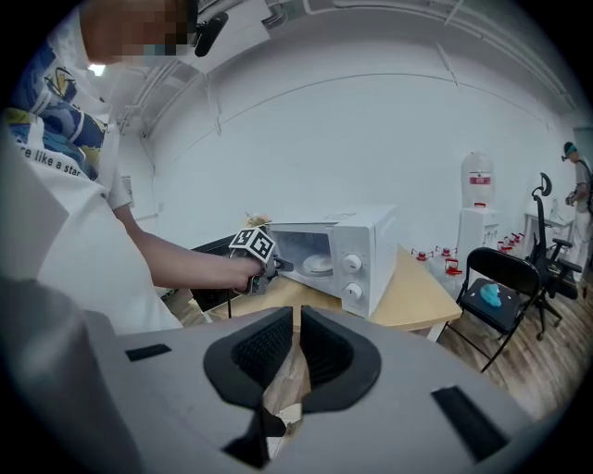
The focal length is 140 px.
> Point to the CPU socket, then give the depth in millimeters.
CPU socket not visible
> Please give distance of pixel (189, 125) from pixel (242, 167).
1254 mm
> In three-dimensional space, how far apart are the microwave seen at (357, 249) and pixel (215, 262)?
299 mm
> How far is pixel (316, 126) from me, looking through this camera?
985 mm
